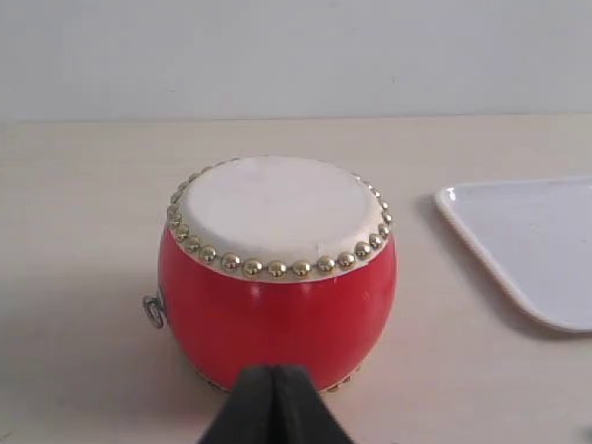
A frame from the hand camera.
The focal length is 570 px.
Locate a red drum with one point.

(x=279, y=275)

my fingertips and the tray: how far apart, in inches? Don't use digits.

Seventeen inches.

